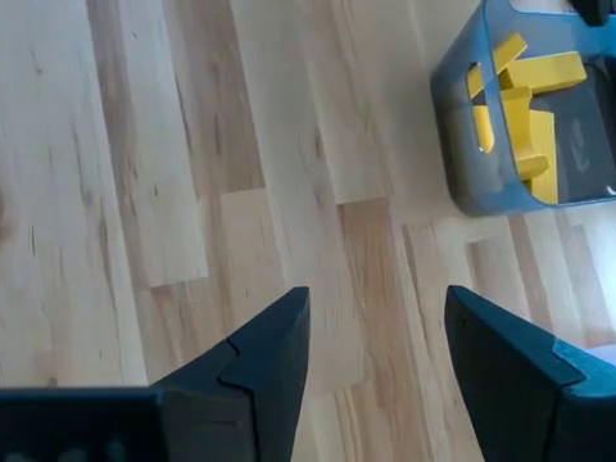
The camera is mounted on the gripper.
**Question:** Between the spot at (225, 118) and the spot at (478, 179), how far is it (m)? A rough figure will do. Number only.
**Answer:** 0.17

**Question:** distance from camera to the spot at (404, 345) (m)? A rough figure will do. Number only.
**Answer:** 0.28

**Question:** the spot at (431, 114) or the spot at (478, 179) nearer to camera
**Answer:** spot at (478, 179)

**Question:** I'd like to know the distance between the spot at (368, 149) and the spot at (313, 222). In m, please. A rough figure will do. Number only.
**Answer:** 0.07

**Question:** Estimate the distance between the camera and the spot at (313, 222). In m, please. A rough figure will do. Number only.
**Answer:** 0.28

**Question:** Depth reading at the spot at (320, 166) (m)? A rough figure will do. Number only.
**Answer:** 0.29

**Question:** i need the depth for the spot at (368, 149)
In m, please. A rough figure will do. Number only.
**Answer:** 0.30

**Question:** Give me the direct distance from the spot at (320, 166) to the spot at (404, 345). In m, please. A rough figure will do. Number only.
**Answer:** 0.14

